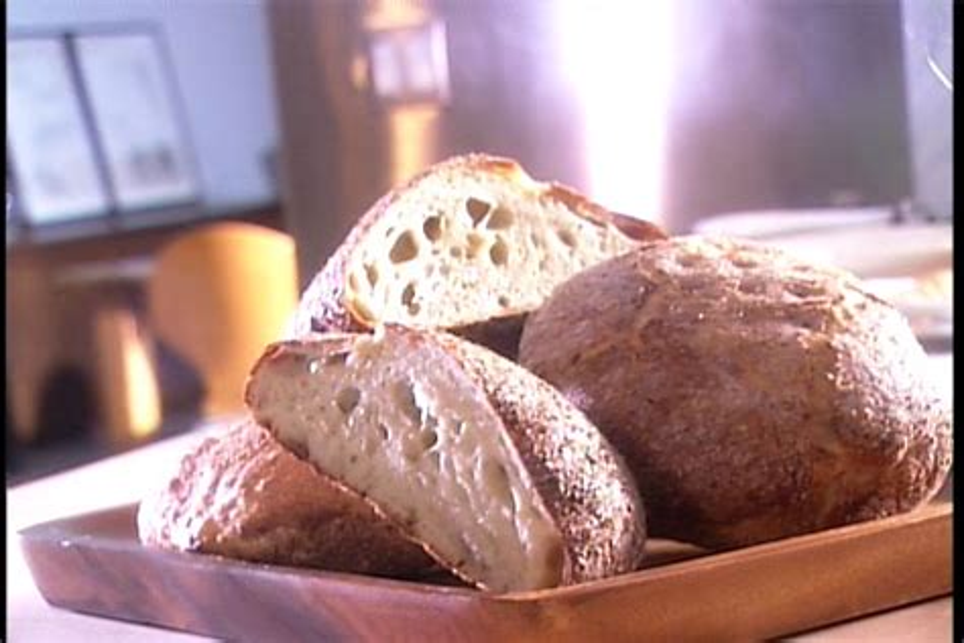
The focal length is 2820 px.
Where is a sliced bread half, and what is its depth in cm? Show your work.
Position in the image: (458, 454)
Opposite edges: (263, 357), (641, 548)
Size in the image = sqrt((641 - 263)**2 + (548 - 357)**2) = 424 px
Real size ~ 19.8 cm
Depth = focal length * real size / size in the image = 2820 * 19.8 / 424 = 131.7 cm
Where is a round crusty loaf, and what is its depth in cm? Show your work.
Position in the image: (745, 391)
Opposite edges: (537, 314), (948, 464)
Size in the image = sqrt((948 - 537)**2 + (464 - 314)**2) = 438 px
Real size ~ 21.1 cm
Depth = focal length * real size / size in the image = 2820 * 21.1 / 438 = 135.8 cm
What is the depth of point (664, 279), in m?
1.376
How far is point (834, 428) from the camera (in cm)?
135.1
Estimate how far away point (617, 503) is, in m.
1.324
